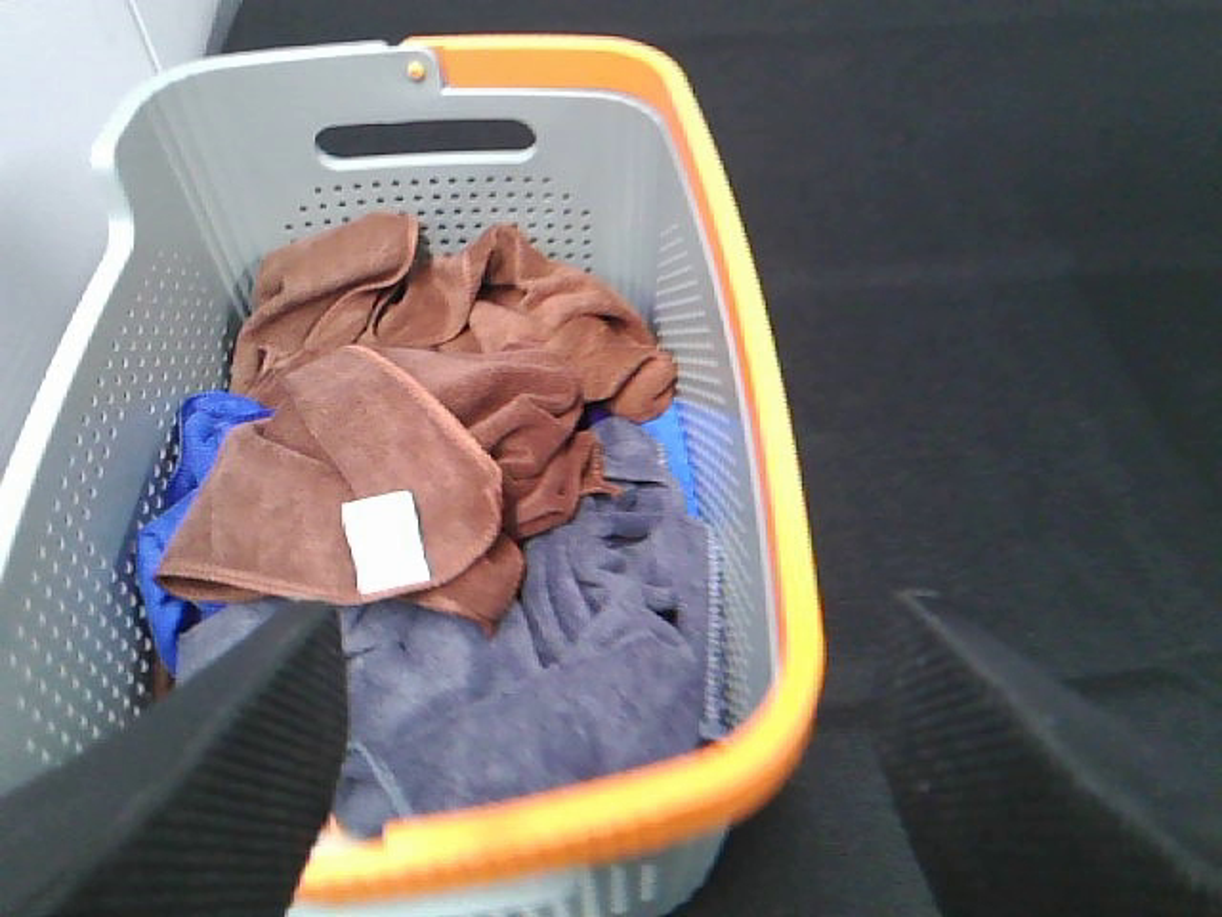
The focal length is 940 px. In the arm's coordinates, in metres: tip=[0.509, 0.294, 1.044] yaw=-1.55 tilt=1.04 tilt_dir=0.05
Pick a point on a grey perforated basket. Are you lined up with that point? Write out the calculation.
Grey perforated basket: at (218, 176)
Going straight down, the gripper lands: below the image
Gap right in the image ≈ -0.206 m
Gap up in the image ≈ 0.353 m
Image right, in the arm's axes = (cos(yaw), sin(yaw)) = (cos(-1.55), sin(-1.55)) = (0.021, -1.000)
Image up, in the arm's axes = (-sin(yaw), cos(yaw)) = (1.000, 0.021)
Move = gap right * image right + gap up * image up = -0.206 * (0.021, -1.000) + 0.353 * (1.000, 0.021) = (0.349, 0.213) m
Target = tip + move = (0.509, 0.294) + (0.349, 0.213) = (0.858, 0.507) m
Distance to move = sqrt(0.349^2 + 0.213^2) = 0.409 m
Lined up (within 0.02 m)? 0.409 >= 0.02, so no
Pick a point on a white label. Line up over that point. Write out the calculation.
White label: at (379, 524)
Going straight down, the gripper lands: below the image
Gap right in the image ≈ -0.092 m
Gap up in the image ≈ 0.141 m
Image right, in the arm's axes = (cos(yaw), sin(yaw)) = (cos(-1.55), sin(-1.55)) = (0.021, -1.000)
Image up, in the arm's axes = (-sin(yaw), cos(yaw)) = (1.000, 0.021)
Move = gap right * image right + gap up * image up = -0.092 * (0.021, -1.000) + 0.141 * (1.000, 0.021) = (0.139, 0.095) m
Target = tip + move = (0.509, 0.294) + (0.139, 0.095) = (0.648, 0.389) m
Distance to move = sqrt(0.139^2 + 0.095^2) = 0.168 m
Already lined up (within 0.02 m)? 0.168 >= 0.02, so no
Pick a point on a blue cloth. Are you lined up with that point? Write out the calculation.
Blue cloth: at (210, 415)
Going straight down, the gripper lands: below the image
Gap right in the image ≈ -0.199 m
Gap up in the image ≈ 0.237 m
Image right, in the arm's axes = (cos(yaw), sin(yaw)) = (cos(-1.55), sin(-1.55)) = (0.021, -1.000)
Image up, in the arm's axes = (-sin(yaw), cos(yaw)) = (1.000, 0.021)
Move = gap right * image right + gap up * image up = -0.199 * (0.021, -1.000) + 0.237 * (1.000, 0.021) = (0.233, 0.204) m
Target = tip + move = (0.509, 0.294) + (0.233, 0.204) = (0.742, 0.498) m
Distance to move = sqrt(0.233^2 + 0.204^2) = 0.310 m
Lined up (within 0.02 m)? 0.310 >= 0.02, so no
